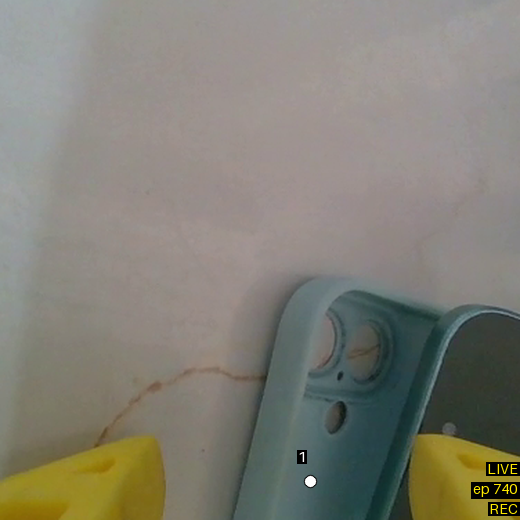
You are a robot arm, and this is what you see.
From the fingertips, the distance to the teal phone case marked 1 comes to 3.4 cm.
